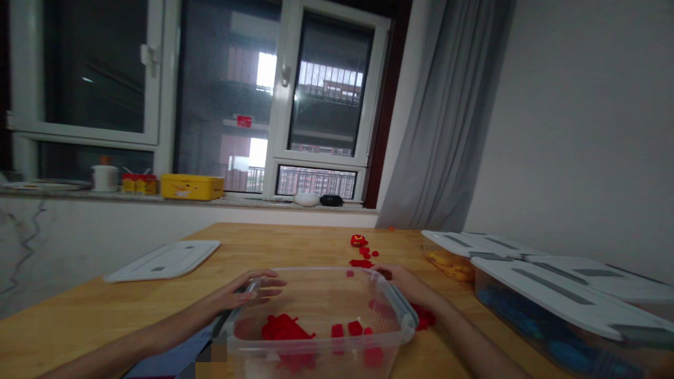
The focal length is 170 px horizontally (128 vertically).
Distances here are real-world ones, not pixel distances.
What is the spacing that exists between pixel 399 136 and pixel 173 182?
3.861ft

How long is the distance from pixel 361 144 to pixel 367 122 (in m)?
0.188

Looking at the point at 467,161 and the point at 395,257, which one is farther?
the point at 467,161

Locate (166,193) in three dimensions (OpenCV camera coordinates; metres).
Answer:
(-0.828, 0.018, 0.796)

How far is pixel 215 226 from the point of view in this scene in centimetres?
78.0

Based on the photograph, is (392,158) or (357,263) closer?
(357,263)

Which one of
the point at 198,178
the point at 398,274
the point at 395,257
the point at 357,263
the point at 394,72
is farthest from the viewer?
the point at 394,72

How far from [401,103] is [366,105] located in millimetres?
225

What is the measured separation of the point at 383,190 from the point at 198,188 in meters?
0.949

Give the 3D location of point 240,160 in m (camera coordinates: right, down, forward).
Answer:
(-4.676, -1.816, 7.749)

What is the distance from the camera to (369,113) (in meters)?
1.064

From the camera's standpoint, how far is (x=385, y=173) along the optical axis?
3.252ft

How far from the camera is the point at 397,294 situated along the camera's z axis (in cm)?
28.7

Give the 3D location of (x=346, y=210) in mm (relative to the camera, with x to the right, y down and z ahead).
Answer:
(24, 156, 989)

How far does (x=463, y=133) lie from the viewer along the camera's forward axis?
0.935 meters

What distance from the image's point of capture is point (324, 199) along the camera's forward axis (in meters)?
0.971

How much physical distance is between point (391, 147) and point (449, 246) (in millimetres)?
721

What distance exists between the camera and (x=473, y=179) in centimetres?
99.2

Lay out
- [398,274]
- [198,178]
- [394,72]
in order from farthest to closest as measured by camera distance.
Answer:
[394,72] → [198,178] → [398,274]

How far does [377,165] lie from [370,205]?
0.318 meters

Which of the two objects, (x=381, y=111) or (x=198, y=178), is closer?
(x=198, y=178)

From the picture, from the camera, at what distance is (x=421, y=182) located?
97.7 cm

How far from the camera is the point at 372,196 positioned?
996 mm
